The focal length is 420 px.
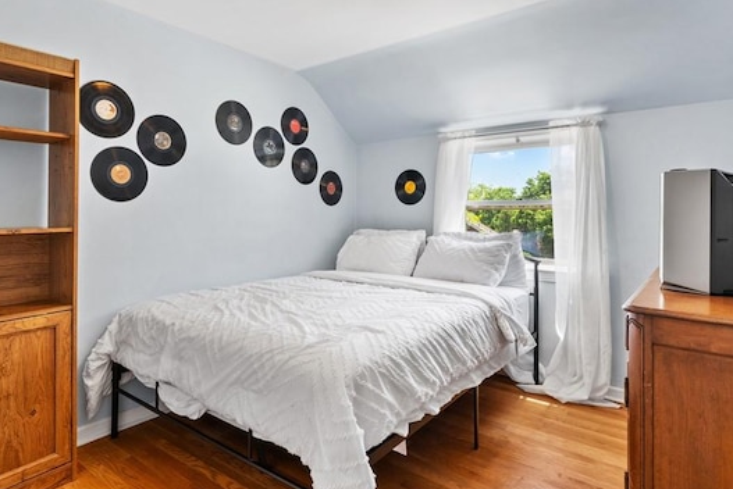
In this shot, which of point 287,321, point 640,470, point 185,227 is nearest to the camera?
point 640,470

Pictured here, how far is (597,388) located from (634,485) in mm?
1841

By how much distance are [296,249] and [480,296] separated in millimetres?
1674

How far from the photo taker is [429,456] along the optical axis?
2183mm

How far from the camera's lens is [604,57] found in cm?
249

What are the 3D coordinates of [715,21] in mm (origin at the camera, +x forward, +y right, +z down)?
(2113, 1746, -1120)

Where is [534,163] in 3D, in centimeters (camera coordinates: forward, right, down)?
(337, 134, -65)

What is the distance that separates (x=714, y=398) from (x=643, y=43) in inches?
82.3

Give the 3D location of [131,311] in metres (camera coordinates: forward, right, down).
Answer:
(2.23, -1.26, 0.36)

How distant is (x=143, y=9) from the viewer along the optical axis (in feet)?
7.63

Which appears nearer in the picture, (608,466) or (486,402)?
(608,466)

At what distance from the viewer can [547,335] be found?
124 inches

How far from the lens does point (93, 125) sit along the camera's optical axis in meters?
2.24

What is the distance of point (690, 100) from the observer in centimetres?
261

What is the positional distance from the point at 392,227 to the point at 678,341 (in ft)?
9.58

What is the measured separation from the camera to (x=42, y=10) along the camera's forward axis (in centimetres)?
203

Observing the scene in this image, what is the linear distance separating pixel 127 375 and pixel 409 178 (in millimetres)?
2626

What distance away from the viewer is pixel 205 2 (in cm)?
224

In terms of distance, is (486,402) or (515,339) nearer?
(515,339)

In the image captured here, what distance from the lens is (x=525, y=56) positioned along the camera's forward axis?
262cm

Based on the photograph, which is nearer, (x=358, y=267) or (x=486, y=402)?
(x=486, y=402)

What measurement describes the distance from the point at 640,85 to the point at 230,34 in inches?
102

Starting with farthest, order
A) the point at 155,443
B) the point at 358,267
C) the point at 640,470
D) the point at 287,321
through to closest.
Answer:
1. the point at 358,267
2. the point at 155,443
3. the point at 287,321
4. the point at 640,470
